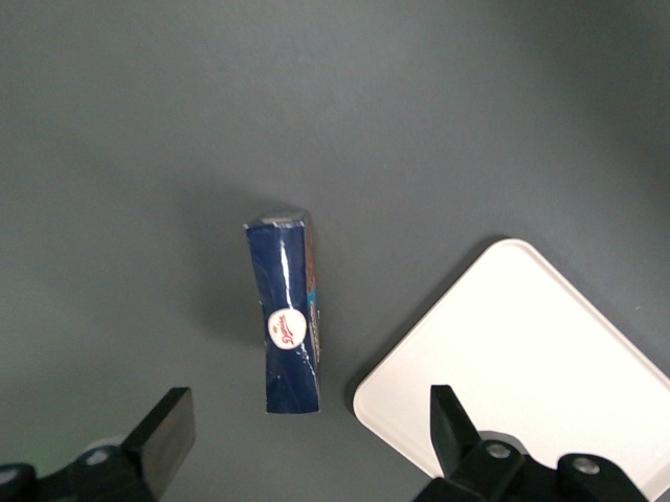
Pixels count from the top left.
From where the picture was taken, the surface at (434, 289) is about 0.404 m away.
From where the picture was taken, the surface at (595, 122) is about 0.367 m away.
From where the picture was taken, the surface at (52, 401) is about 0.416 m away.
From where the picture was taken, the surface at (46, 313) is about 0.401 m away.
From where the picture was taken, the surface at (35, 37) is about 0.350 m away.
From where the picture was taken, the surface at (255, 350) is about 0.416 m away.
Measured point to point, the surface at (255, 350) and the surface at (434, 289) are 0.192 m apart.
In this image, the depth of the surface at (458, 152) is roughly 0.375 m.
